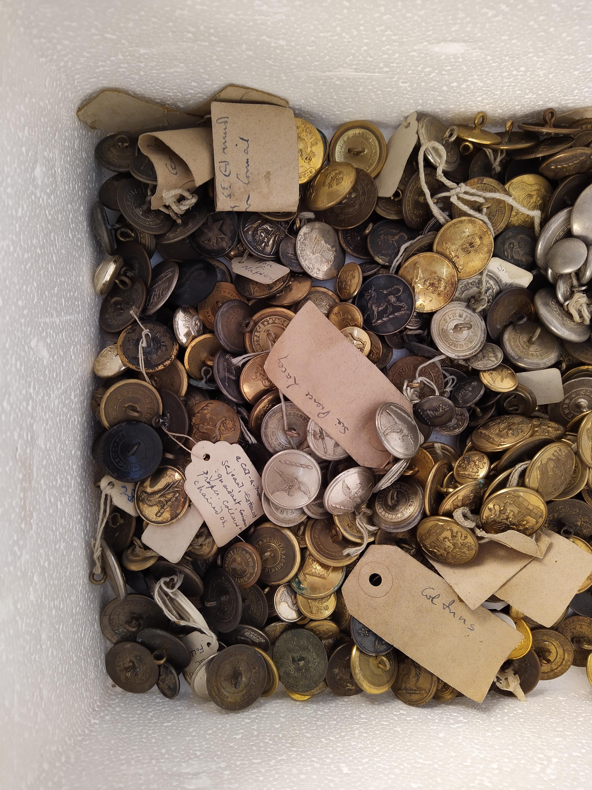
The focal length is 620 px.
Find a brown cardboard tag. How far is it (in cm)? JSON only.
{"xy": [429, 620], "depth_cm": 23.4}
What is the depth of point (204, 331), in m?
0.24
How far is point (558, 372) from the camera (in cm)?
24.2
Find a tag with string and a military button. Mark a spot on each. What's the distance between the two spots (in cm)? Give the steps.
Tag with string: pixel (223, 488), depth ≈ 23.3 cm
Military button: pixel (236, 677), depth ≈ 22.9 cm
Difference in the image plane ≈ 7.0 cm
Depth difference = 23.3 - 22.9 = 0.4 cm
Straight-line distance = sqrt(difference in the image plane^2 + depth difference^2) = sqrt(7.0^2 + 0.4^2) = 7.0 cm
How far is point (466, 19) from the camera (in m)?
0.20
